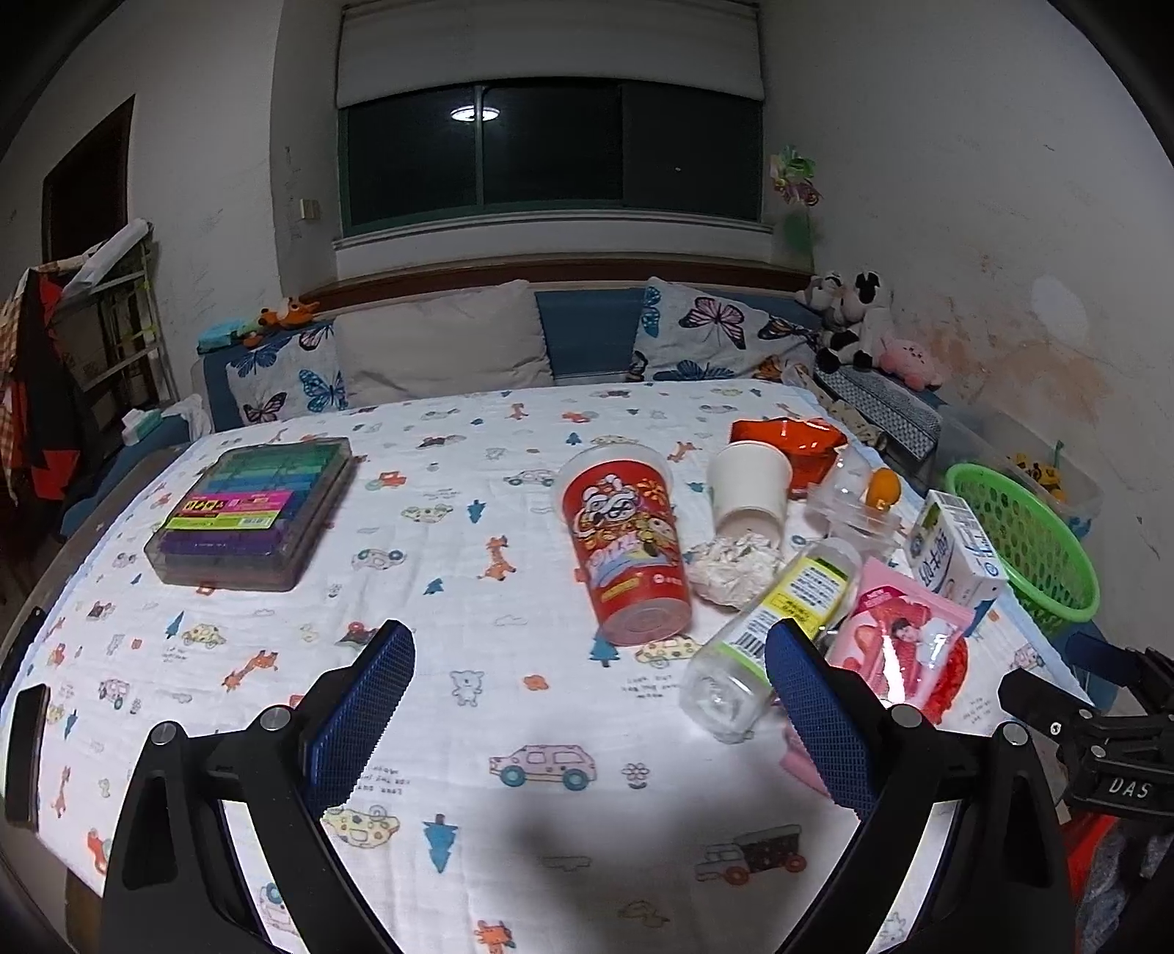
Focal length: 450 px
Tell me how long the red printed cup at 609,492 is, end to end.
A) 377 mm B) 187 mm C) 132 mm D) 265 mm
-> C) 132 mm
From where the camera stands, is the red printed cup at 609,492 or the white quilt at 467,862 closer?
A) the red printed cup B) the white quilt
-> B) the white quilt
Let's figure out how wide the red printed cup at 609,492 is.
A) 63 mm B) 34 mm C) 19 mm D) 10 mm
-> A) 63 mm
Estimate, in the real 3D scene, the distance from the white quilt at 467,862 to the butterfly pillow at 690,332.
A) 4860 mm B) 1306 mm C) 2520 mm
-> B) 1306 mm
